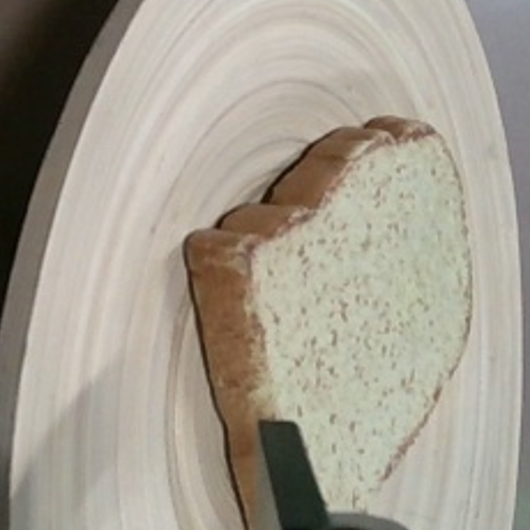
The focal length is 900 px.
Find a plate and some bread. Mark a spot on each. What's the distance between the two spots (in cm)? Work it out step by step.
Plate: pixel (298, 12), depth ≈ 25.9 cm
Bread: pixel (328, 286), depth ≈ 26.5 cm
Gap across the image ≈ 8.1 cm
Depth gap = 26.5 - 25.9 = 0.6 cm
Straight-line distance = sqrt(gap across the image^2 + depth gap^2) = sqrt(8.1^2 + 0.6^2) = 8.1 cm
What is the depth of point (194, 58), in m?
0.21
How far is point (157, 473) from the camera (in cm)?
22.6
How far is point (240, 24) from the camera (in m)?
0.23
